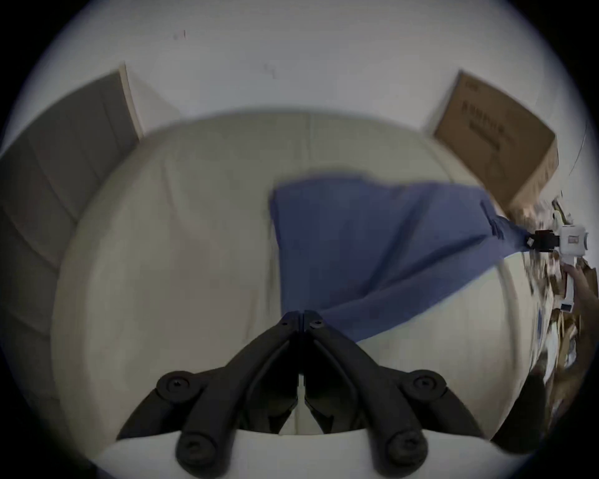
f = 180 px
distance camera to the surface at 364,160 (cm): 34
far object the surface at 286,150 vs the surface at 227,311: surface at 286,150
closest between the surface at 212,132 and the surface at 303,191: surface at 303,191
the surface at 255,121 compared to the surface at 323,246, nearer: surface at 323,246
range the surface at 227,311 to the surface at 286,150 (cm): 31
